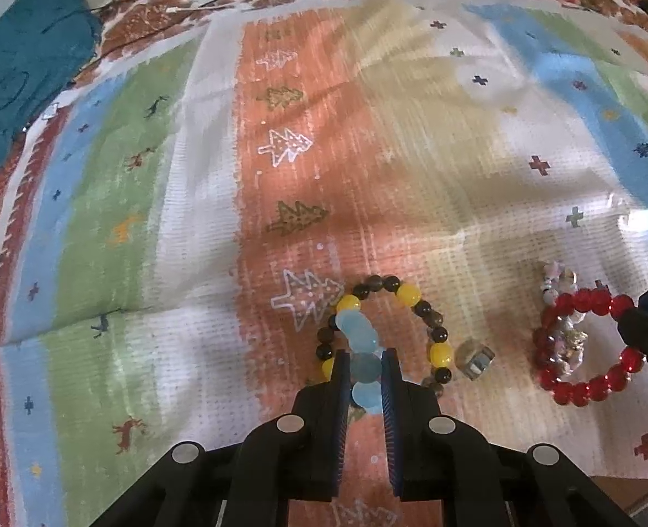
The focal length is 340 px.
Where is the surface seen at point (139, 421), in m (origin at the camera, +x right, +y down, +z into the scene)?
(-0.121, 0.097, 0.176)

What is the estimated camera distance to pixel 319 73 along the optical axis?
29.4 centimetres

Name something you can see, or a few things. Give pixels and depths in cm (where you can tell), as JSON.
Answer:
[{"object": "small grey charm", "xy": [475, 359], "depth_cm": 17.1}, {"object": "teal garment", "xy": [23, 69]}, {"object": "pale blue bead bracelet", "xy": [359, 339]}]

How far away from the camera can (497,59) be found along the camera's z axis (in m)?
0.28

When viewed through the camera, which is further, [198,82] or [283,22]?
[283,22]

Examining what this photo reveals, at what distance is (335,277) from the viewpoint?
0.20 metres

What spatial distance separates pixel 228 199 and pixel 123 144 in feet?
0.56

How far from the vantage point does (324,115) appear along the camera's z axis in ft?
0.87

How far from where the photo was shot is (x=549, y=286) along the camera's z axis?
179 millimetres

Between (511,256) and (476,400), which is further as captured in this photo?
(511,256)

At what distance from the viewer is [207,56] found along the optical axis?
0.34m

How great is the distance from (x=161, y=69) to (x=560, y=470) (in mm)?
502

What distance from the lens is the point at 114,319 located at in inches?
7.65

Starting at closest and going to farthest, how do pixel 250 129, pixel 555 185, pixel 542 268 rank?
pixel 542 268 → pixel 555 185 → pixel 250 129

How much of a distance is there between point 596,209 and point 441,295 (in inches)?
5.58

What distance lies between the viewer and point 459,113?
0.25 meters

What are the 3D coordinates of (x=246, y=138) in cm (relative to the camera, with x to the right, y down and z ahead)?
(-6.7, -10.4, 26.4)

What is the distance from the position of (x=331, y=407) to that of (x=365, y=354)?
0.04 m
